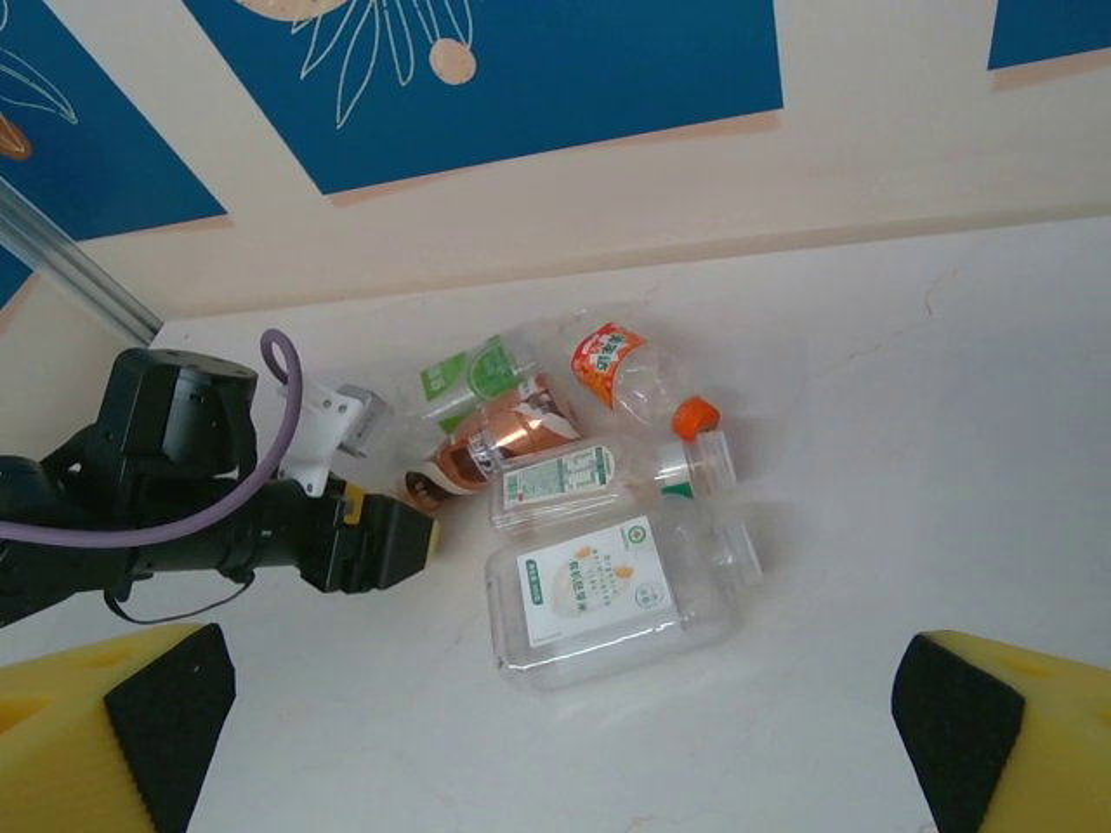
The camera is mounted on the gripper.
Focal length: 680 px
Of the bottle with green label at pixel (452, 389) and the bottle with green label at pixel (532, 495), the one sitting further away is the bottle with green label at pixel (452, 389).
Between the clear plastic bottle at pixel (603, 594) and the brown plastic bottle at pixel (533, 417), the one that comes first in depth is the clear plastic bottle.
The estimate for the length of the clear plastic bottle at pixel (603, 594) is 161 millimetres.
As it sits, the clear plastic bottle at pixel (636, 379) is 57 millimetres tall.
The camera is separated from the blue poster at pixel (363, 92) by 541 millimetres.
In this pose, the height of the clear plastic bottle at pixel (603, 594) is 52 millimetres.
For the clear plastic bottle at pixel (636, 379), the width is 54 millimetres.
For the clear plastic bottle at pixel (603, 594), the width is 92 millimetres.
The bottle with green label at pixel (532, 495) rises 58 millimetres from the tabletop.
